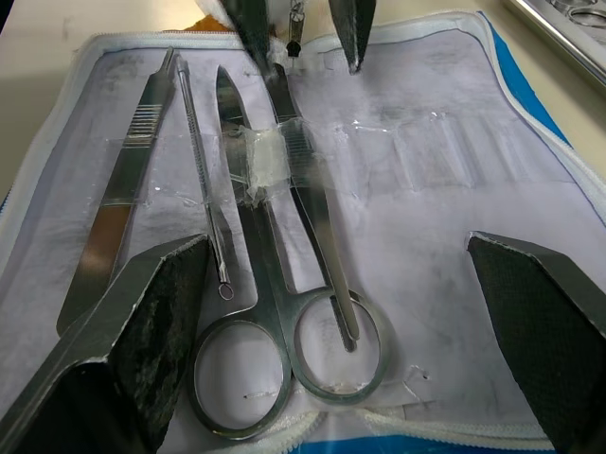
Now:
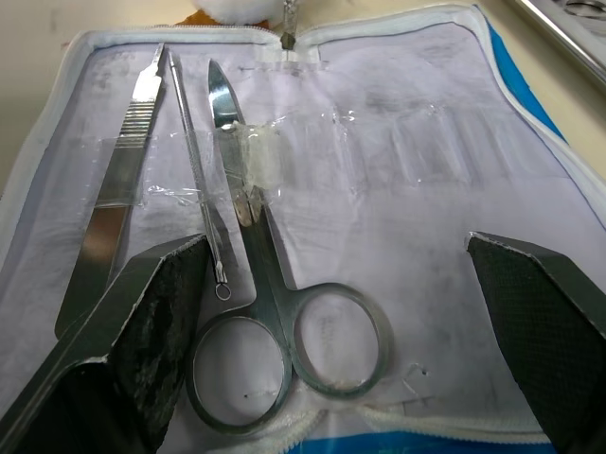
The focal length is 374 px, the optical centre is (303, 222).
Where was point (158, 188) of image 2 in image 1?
[163, 188]
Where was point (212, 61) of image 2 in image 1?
[220, 66]
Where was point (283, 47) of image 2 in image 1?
[289, 54]
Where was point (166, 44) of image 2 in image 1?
[174, 50]
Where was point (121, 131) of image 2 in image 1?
[128, 132]
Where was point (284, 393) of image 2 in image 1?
[283, 396]
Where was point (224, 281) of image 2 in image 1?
[227, 281]
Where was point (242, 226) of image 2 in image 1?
[245, 228]
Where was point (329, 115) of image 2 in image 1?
[332, 122]
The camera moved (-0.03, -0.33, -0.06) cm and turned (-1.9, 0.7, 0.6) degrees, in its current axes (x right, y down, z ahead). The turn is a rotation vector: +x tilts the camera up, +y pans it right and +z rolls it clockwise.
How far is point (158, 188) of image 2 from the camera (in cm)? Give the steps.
Match in image 1: (163, 188)
Lens distortion: small
Without the rotation = (163, 188) rotated by (1.9, -0.7, -0.6) degrees = (157, 177)
Disparity in y = 177 - 188 = -11 px
Pixels from centre = 177 - 222 = -45 px
Depth = (focal length * move down - pixels from centre * move ahead) / disparity = (374 * (-0.33) - (-45) * (-0.06)) / (-11) = (-123.42 - 2.7) / (-11) = -126.12 / (-11) = 11.5 cm
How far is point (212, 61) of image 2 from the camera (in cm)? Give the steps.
Match in image 1: (220, 66)
Lens distortion: small
Without the rotation = (220, 66) rotated by (1.9, -0.7, -0.6) degrees = (212, 52)
Disparity in y = 52 - 61 = -9 px, too small to triangulate
Depth by eye ≈ 14.3 cm
